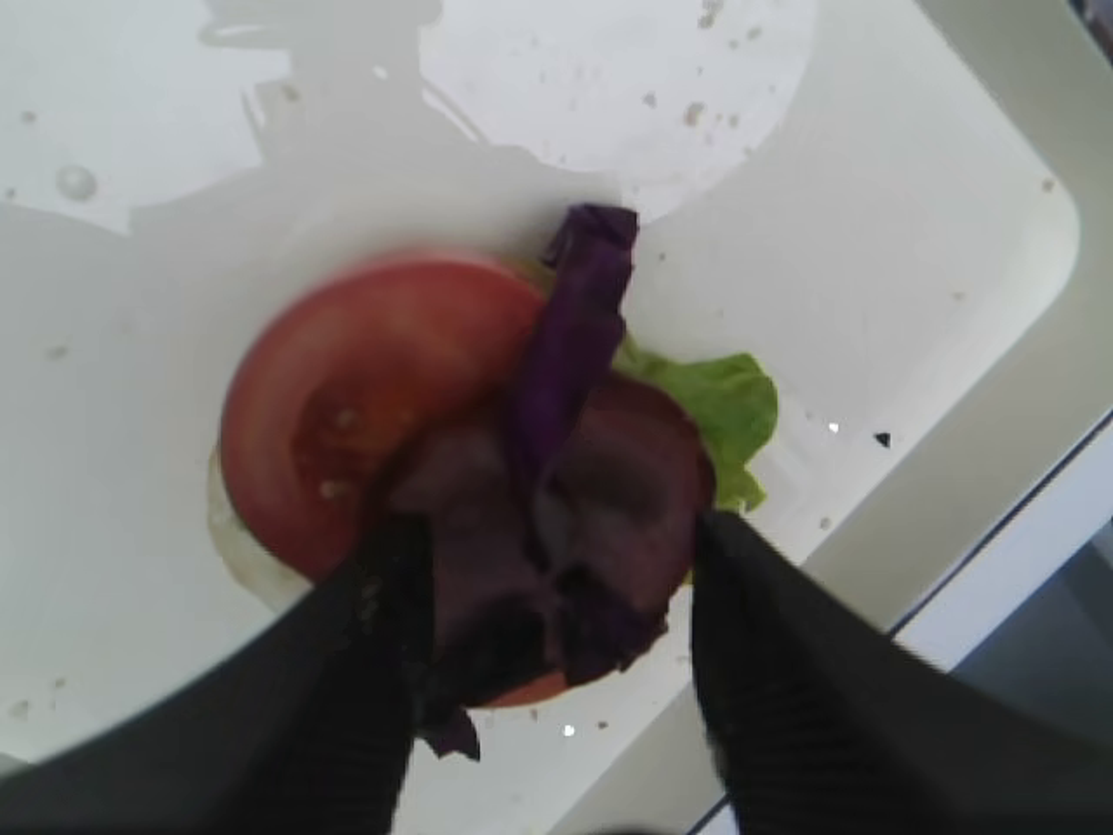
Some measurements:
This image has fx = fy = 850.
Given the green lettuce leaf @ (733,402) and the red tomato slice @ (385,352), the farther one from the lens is the green lettuce leaf.
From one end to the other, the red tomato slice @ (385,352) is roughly 5.6 cm.
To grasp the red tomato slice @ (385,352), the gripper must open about 2.8 cm.
